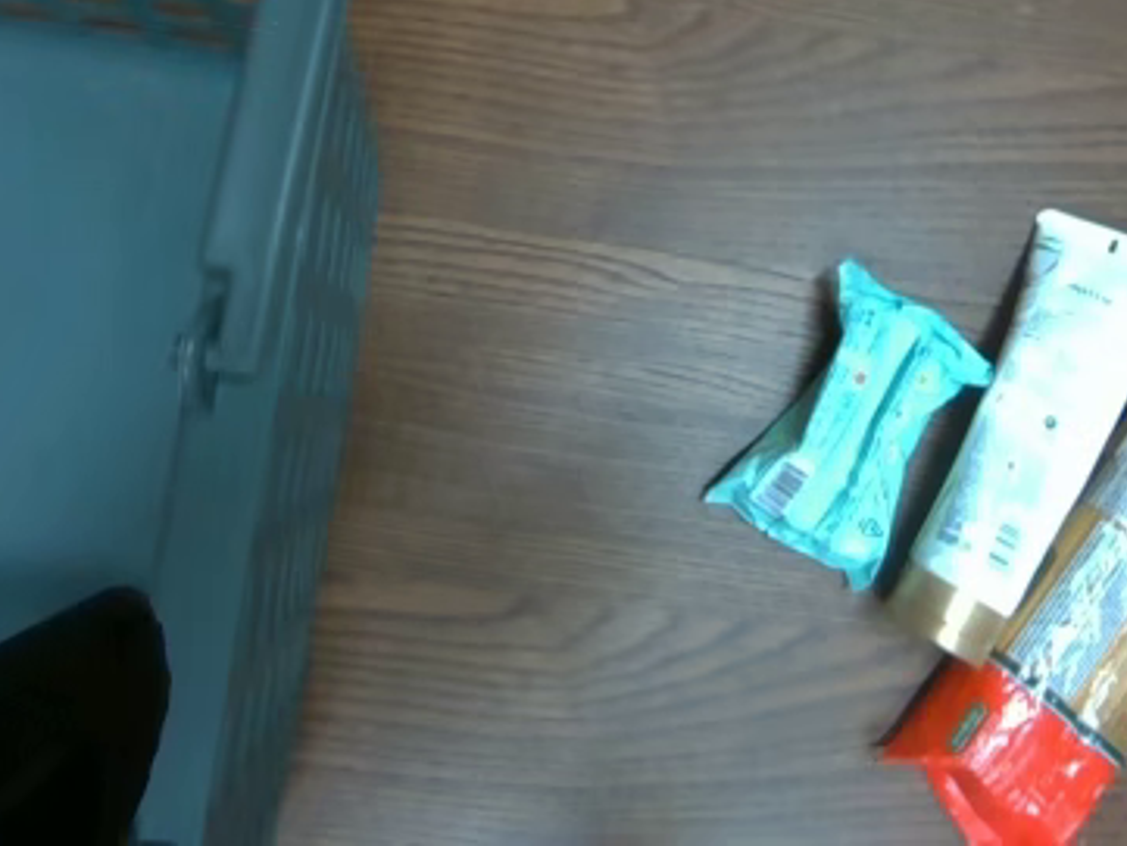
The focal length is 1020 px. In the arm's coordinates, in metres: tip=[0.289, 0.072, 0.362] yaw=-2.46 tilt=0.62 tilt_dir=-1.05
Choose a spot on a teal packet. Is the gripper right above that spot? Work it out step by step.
Teal packet: pixel (813, 485)
Spot straight below the gripper: (584, 484)
Offset right in the picture ≈ 0.097 m
Offset up in the picture ≈ 0.001 m
Picture right, in the arm's axes = (cos(yaw), sin(yaw)) = (cos(-2.46), sin(-2.46)) = (-0.777, -0.630)
Picture up, in the arm's axes = (-sin(yaw), cos(yaw)) = (0.630, -0.777)
Move = offset right × picture right + offset up × picture up = 0.097 × (-0.777, -0.630) + 0.001 × (0.630, -0.777) = (-0.075, -0.062) m
Target = tip + move = (0.289, 0.072) + (-0.075, -0.062) = (0.214, 0.010) m
Length of the move = √((-0.075)² + (-0.062)²) = 0.097 m
Lined up (within 0.02 m)? 0.097 ≥ 0.02, so no
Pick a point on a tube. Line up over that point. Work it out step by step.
Tube: pixel (1109, 282)
Spot straight below the gripper: (584, 484)
Offset right in the picture ≈ 0.238 m
Offset up in the picture ≈ 0.093 m
Picture right, in the arm's axes = (cos(yaw), sin(yaw)) = (cos(-2.46), sin(-2.46)) = (-0.777, -0.630)
Picture up, in the arm's axes = (-sin(yaw), cos(yaw)) = (0.630, -0.777)
Move = offset right × picture right + offset up × picture up = 0.238 × (-0.777, -0.630) + 0.093 × (0.630, -0.777) = (-0.126, -0.222) m
Target = tip + move = (0.289, 0.072) + (-0.126, -0.222) = (0.163, -0.150) m
Length of the move = √((-0.126)² + (-0.222)²) = 0.255 m
Lined up before the move (within 0.02 m)? 0.255 ≥ 0.02, so no
